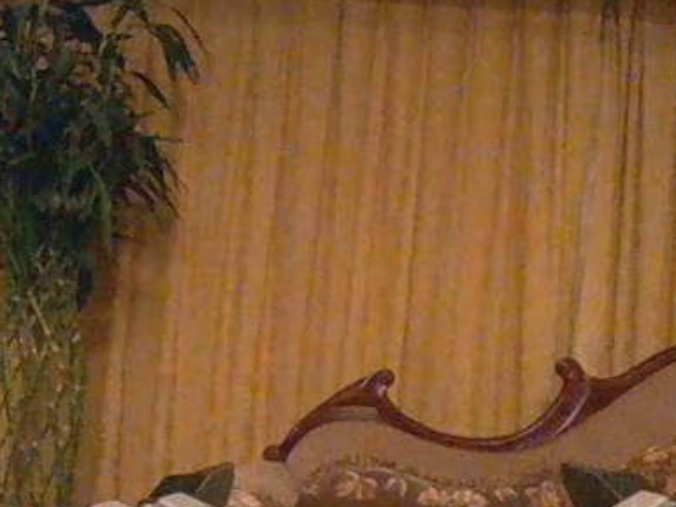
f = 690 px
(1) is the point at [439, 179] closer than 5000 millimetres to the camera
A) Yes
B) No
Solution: A) Yes
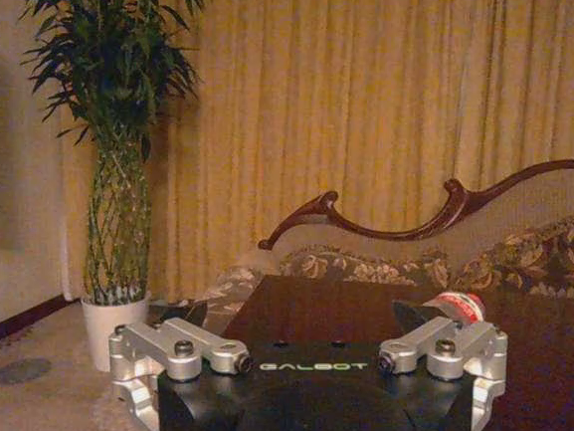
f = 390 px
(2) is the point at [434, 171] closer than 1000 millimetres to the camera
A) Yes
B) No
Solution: B) No
